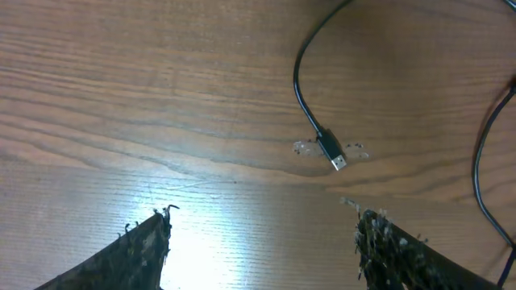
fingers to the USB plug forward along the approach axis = 17.6 cm
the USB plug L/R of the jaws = right
